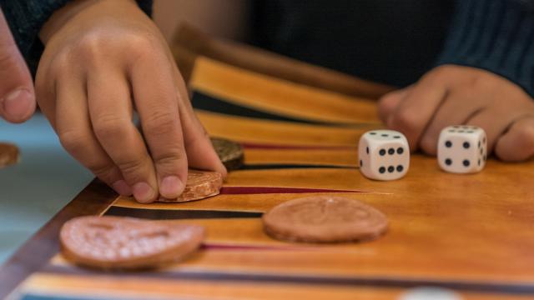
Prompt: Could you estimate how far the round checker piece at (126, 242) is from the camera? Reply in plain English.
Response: Estimated at 10.0 inches.

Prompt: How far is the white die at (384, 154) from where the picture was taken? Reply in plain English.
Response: The camera is 12.5 inches from the white die at (384, 154).

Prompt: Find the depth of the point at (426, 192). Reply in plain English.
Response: The point at (426, 192) sits about 12.0 inches away.

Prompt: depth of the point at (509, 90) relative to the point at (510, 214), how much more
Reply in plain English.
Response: Close to 2.9 inches.

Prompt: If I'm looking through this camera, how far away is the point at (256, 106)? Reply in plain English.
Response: That's 16.7 inches.

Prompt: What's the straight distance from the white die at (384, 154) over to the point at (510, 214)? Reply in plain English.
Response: 1.9 inches or so.

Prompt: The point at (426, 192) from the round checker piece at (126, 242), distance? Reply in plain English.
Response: My estimate is 3.8 inches.

